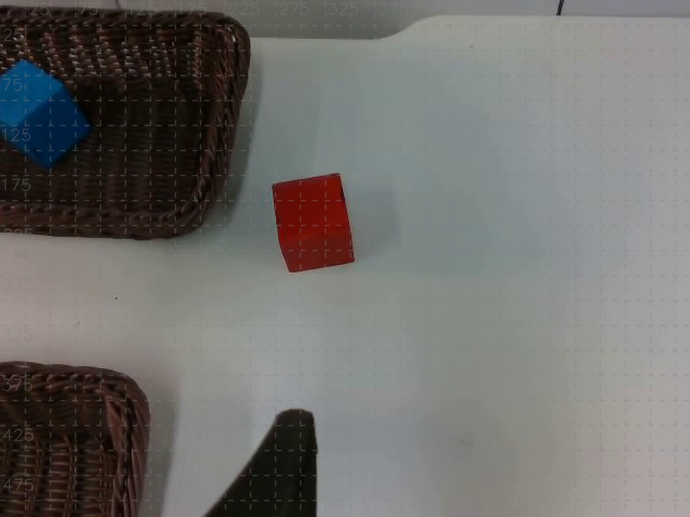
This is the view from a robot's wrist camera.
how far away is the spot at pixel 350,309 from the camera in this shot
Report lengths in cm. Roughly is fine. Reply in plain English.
Around 47 cm.
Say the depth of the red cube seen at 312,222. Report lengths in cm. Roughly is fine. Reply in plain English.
The camera is 45 cm from the red cube seen at 312,222.
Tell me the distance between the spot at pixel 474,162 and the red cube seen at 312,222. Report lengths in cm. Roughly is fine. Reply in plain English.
About 15 cm apart.
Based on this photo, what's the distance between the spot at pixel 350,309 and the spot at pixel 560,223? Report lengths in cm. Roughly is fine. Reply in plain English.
17 cm
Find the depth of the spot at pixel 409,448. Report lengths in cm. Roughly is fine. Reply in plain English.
It's 42 cm away.
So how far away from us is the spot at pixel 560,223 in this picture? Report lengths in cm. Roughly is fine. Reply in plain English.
Close to 49 cm.
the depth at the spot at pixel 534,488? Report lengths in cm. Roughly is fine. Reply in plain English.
Its depth is about 41 cm.
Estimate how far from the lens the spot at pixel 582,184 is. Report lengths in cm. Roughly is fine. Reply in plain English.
The depth is 50 cm.
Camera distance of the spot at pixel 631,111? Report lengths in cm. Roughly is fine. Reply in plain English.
The depth is 53 cm.
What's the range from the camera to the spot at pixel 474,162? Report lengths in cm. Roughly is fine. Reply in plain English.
It's 52 cm away.
